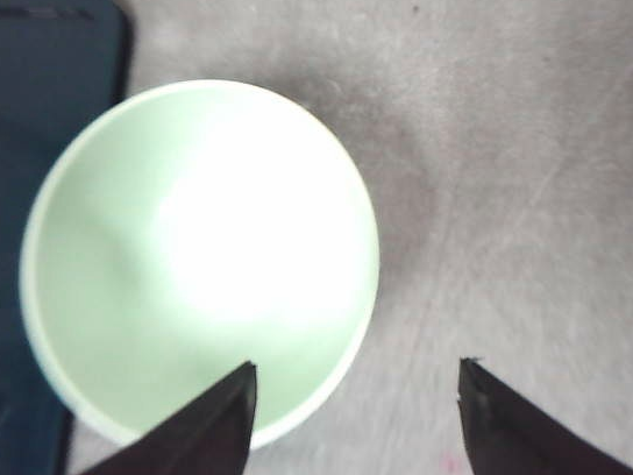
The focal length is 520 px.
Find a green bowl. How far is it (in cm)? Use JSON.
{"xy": [200, 259], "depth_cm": 25.2}
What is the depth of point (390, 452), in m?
0.230
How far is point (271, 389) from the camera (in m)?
0.210
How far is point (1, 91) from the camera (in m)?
0.271
